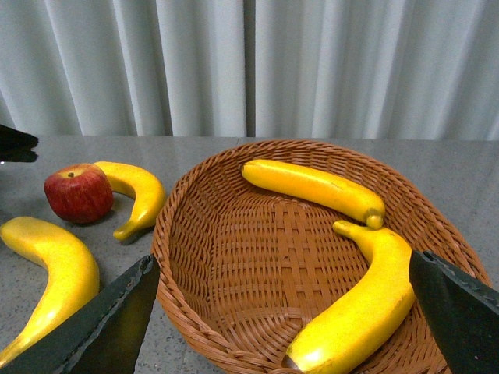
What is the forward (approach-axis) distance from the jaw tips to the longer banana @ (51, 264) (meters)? Still 0.124m.
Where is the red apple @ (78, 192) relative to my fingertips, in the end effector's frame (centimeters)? Shift 20.3cm left, 10.7cm down and 22.4cm forward.
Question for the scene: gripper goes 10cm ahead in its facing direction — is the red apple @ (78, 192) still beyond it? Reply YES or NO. YES.
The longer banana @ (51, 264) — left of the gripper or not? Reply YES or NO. YES.
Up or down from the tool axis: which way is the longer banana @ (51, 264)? Go down.
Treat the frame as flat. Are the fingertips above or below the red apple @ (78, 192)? The fingertips appear below the red apple @ (78, 192) in the frame.
